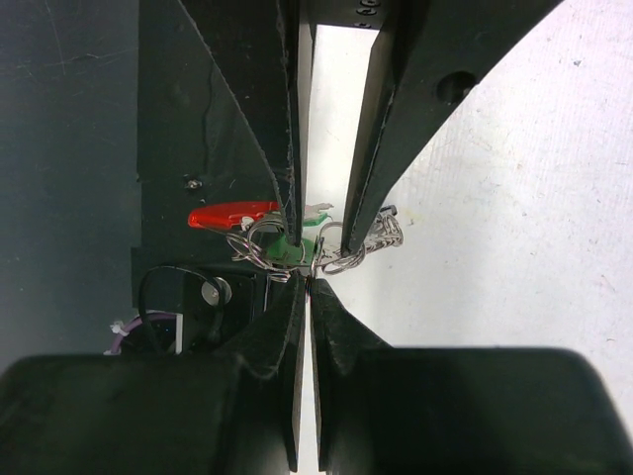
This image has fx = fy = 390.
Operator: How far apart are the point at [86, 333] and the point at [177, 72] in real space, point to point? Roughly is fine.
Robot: 11 in
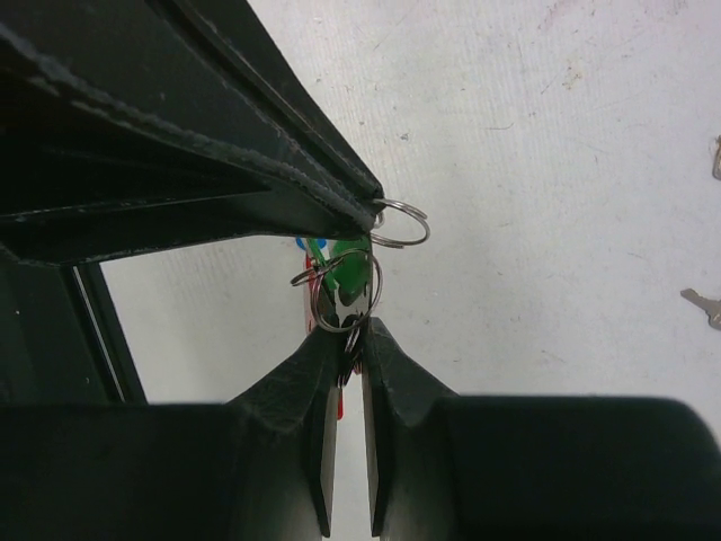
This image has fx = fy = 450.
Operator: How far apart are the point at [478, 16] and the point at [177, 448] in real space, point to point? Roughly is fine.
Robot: 13 in
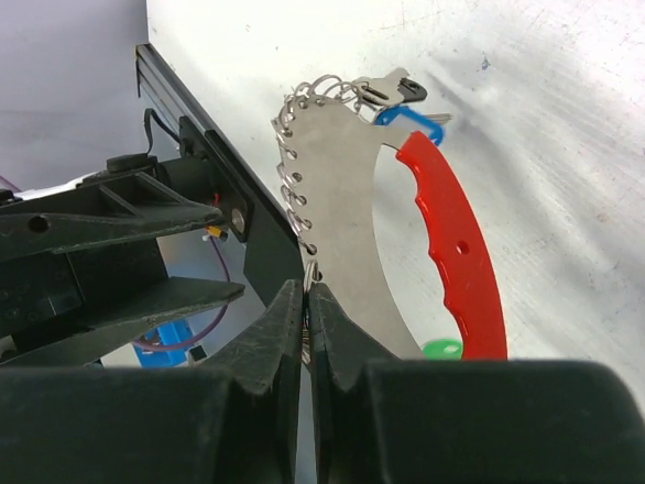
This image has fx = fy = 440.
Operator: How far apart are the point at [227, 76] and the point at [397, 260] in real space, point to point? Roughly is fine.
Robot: 11 in
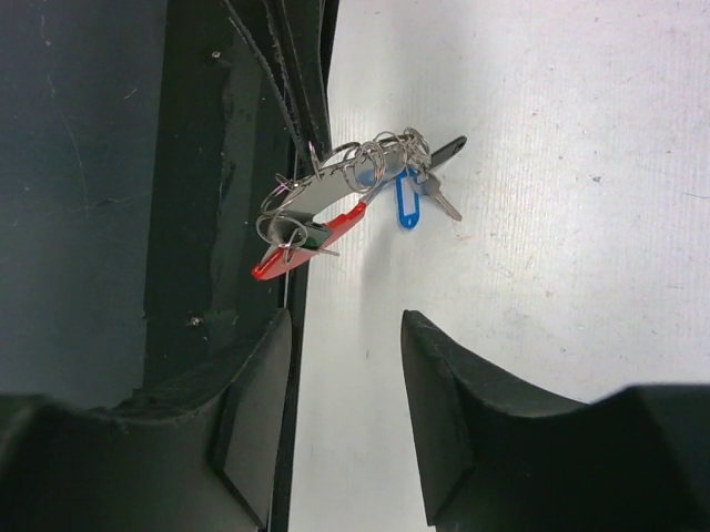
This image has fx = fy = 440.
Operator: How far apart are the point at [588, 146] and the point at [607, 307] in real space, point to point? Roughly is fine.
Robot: 5 in
